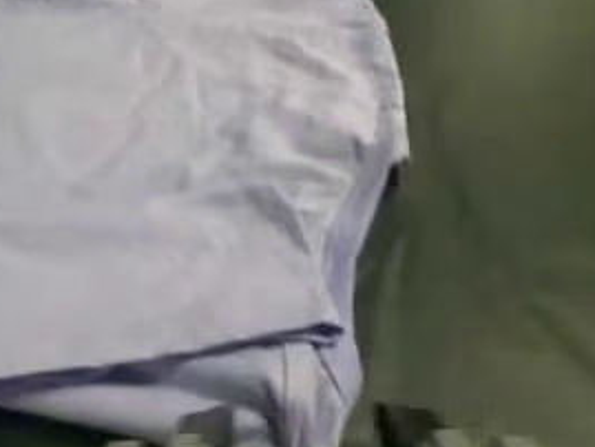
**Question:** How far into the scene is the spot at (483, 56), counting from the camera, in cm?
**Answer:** It's roughly 46.3 cm from the lens.

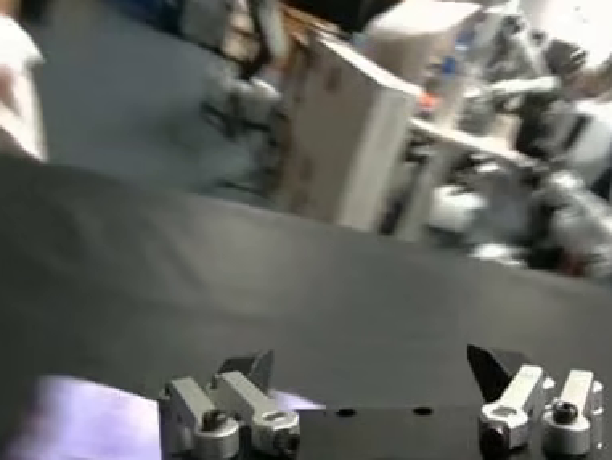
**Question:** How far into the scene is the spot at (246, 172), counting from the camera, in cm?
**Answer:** It's roughly 291.5 cm from the lens.

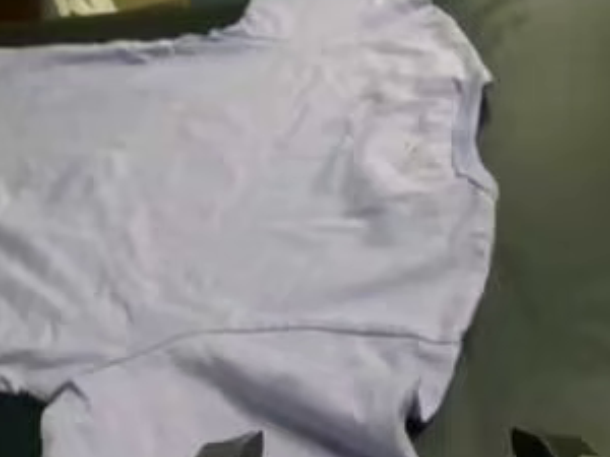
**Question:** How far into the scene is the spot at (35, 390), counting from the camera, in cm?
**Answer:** It's roughly 32.5 cm from the lens.

